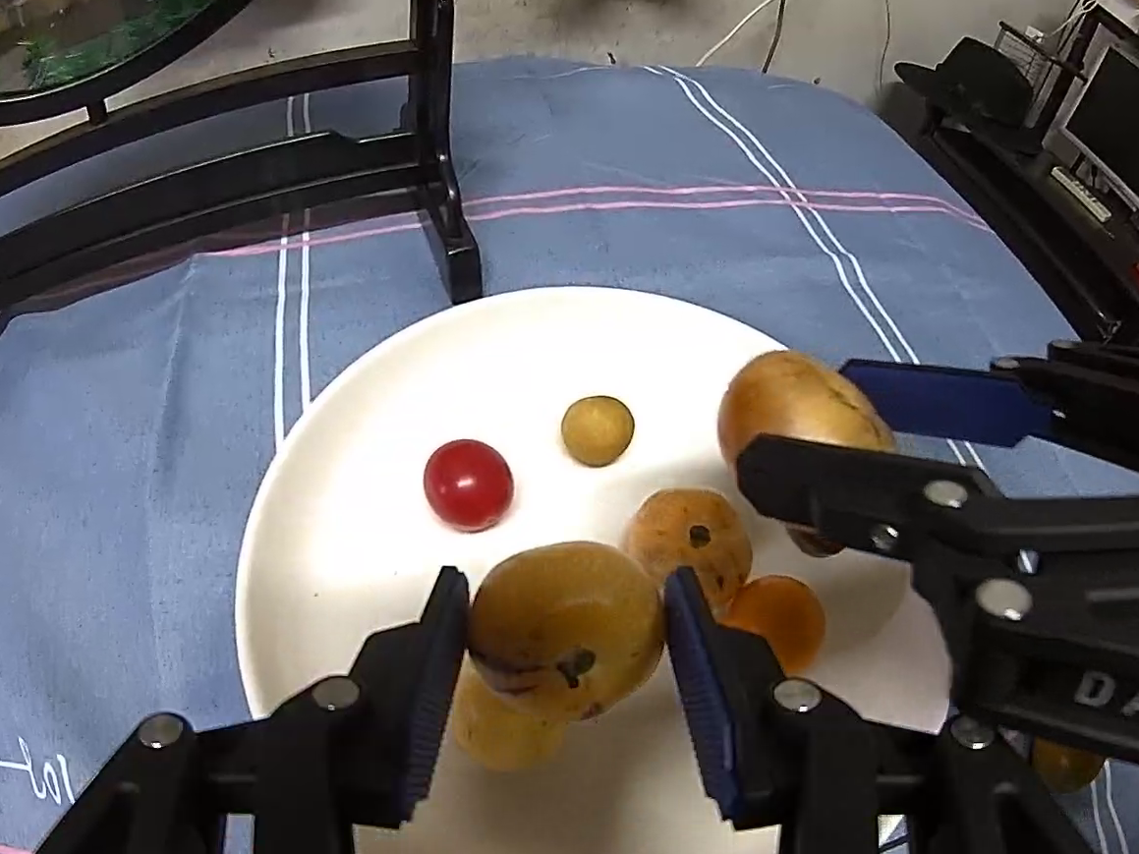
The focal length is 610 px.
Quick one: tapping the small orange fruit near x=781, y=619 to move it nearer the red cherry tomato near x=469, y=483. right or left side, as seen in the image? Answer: right
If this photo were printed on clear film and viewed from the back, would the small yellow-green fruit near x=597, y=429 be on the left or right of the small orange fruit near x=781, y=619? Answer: right
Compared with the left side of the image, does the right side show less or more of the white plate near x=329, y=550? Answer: less
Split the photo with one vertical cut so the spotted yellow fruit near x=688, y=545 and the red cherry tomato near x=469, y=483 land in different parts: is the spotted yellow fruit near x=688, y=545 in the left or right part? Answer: right
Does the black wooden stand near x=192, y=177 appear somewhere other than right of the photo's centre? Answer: yes
